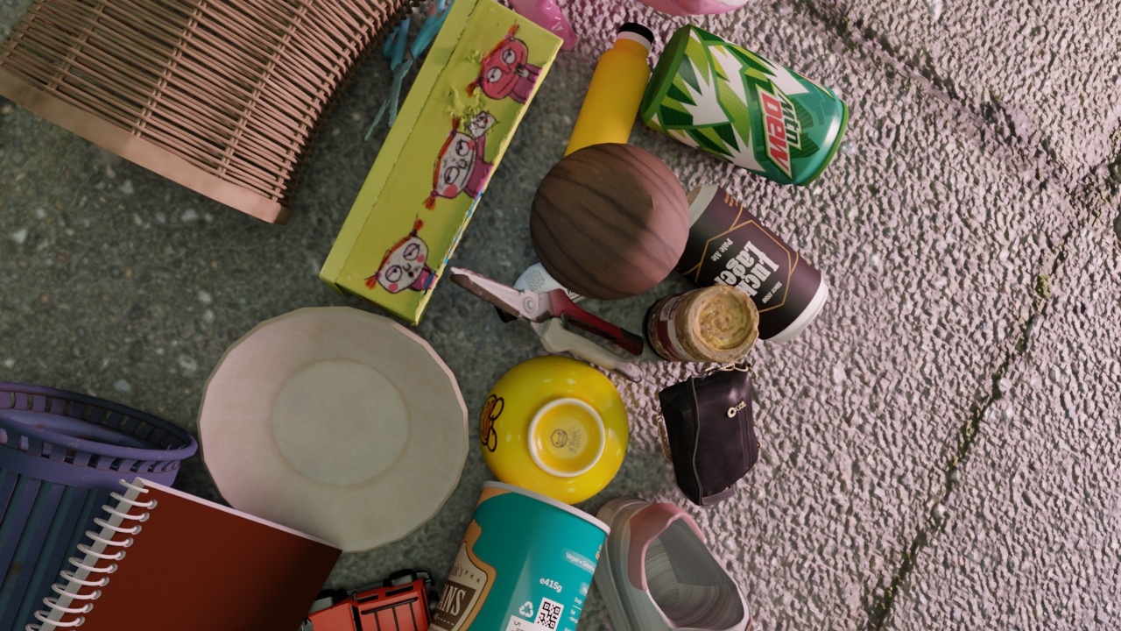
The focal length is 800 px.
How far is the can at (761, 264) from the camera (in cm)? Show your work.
Edge pixels: (688, 195), (821, 310)
Real span ≈ 13.9 cm
Apparent span = √((821 − 688)² + (310 − 195)²) = 176 px
Distance from the camera = focal length × real span ÷ apparent span = 800 × 13.9 ÷ 176 = 63.2 cm
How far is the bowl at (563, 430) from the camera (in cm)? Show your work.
Edge pixels: (478, 430), (629, 430)
Real span ≈ 11.4 cm
Apparent span = 629 − 478 = 151 px
Distance from the camera = focal length × real span ÷ apparent span = 800 × 11.4 ÷ 151 = 60.4 cm
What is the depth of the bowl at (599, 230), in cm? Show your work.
Edge pixels: (529, 221), (689, 221)
Real span ≈ 11.7 cm
Apparent span = 689 − 529 = 160 px
Distance from the camera = focal length × real span ÷ apparent span = 800 × 11.7 ÷ 160 = 58.5 cm
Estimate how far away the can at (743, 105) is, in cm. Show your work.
Edge pixels: (652, 70), (837, 152)
Real span ≈ 15.9 cm
Apparent span = √((837 − 652)² + (152 − 70)²) = 202 px
Distance from the camera = focal length × real span ÷ apparent span = 800 × 15.9 ÷ 202 = 63.0 cm
